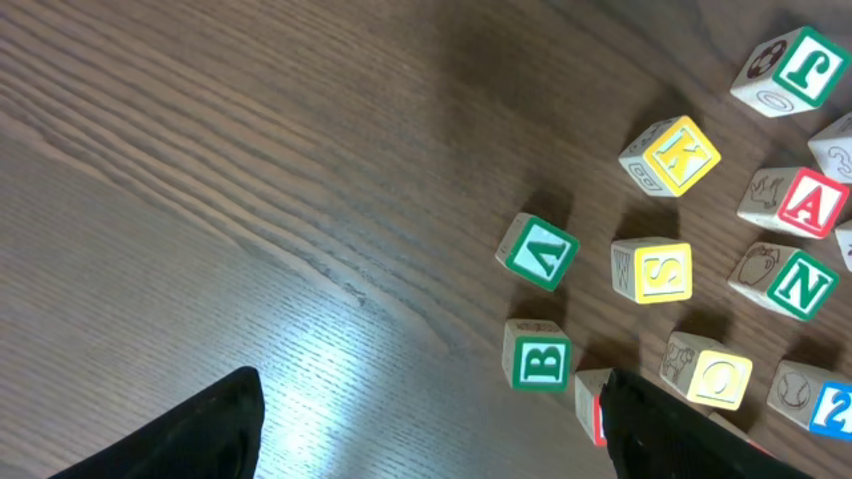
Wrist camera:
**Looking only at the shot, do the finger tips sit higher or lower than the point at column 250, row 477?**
In the shot, the finger tips appear higher than the point at column 250, row 477.

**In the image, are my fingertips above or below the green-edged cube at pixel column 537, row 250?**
The fingertips appear below the green-edged cube at pixel column 537, row 250 in the image.

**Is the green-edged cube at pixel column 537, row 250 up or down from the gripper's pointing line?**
It's down.

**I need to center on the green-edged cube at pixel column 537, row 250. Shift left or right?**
Right, judging by the image.

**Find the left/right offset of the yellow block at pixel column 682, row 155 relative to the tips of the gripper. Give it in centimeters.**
12.8 centimeters right, approximately.

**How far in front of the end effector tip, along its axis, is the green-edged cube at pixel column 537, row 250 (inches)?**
5.0 inches more.

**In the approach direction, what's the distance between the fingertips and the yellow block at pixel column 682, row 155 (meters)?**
About 0.144 meters along the axis.

